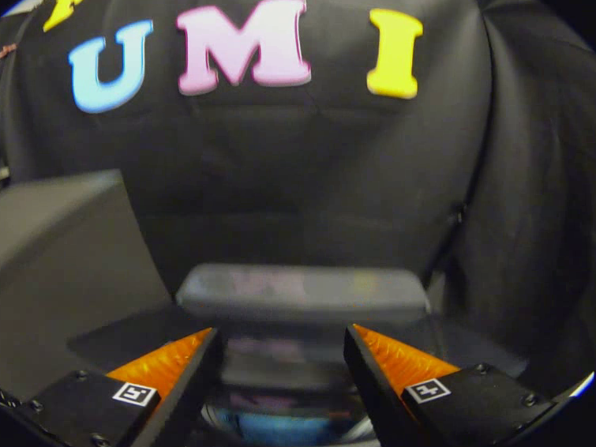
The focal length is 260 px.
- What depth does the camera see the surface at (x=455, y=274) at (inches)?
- Approximately 32.4 inches.
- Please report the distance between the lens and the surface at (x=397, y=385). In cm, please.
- Approximately 7.9 centimetres.
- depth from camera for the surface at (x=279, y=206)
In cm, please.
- Approximately 76.9 centimetres.
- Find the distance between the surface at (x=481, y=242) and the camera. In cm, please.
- Approximately 71.3 centimetres.
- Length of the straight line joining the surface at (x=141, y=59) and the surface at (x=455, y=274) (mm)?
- Approximately 1346 millimetres.
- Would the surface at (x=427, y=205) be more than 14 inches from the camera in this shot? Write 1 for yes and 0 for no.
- 1
